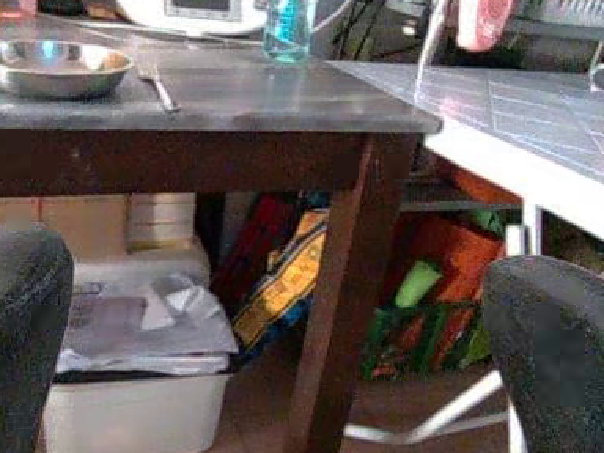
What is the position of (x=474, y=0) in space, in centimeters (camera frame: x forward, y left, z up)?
(98.7, -25.8, 34.2)

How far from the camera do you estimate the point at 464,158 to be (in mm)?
709

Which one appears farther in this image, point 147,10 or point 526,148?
point 147,10

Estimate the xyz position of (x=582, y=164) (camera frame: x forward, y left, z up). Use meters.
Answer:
(0.617, -0.259, 0.058)

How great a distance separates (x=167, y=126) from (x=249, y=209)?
736mm

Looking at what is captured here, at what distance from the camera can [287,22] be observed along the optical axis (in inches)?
34.94

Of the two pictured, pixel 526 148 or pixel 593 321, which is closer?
pixel 593 321

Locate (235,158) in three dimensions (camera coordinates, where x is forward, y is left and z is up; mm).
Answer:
(656, 70, 71)

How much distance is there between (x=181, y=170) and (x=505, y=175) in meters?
0.326

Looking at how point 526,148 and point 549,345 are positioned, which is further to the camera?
point 526,148

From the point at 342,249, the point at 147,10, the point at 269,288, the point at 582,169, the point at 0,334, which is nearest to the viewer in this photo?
the point at 0,334

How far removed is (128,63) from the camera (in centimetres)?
63.9

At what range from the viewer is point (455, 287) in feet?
4.236

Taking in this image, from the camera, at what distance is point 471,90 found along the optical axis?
0.902 meters

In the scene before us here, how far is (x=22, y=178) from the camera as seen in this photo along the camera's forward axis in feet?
1.892

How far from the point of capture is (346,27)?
1308mm

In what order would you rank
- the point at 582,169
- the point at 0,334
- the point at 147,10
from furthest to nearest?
the point at 147,10, the point at 582,169, the point at 0,334

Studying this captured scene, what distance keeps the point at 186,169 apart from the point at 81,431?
0.586 metres

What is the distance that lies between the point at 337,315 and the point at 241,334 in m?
0.437

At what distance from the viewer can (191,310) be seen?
1070mm

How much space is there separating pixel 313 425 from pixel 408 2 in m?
0.733

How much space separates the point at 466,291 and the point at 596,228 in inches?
29.15

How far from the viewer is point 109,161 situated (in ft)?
1.973
